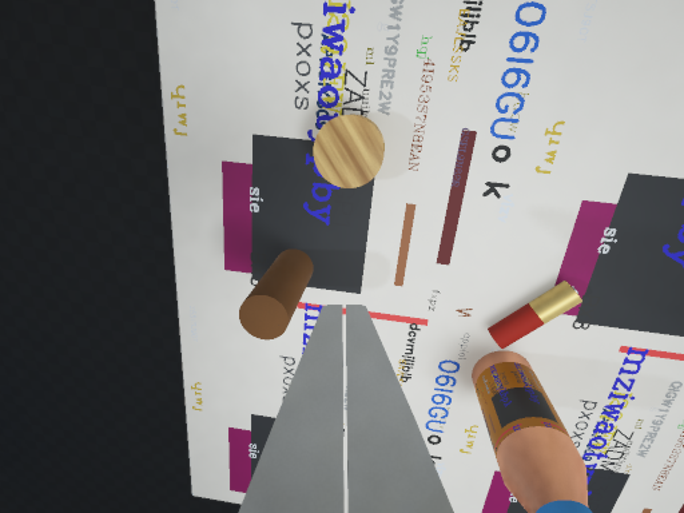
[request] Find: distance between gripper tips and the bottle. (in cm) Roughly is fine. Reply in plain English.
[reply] My estimate: 16 cm.
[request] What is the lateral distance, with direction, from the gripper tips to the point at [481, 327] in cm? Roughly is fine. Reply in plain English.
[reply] Around 11 cm right.
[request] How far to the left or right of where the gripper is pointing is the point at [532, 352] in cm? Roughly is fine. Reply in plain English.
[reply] It's 15 cm right.
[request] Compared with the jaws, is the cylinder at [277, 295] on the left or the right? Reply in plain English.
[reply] Left for the cylinder at [277, 295].
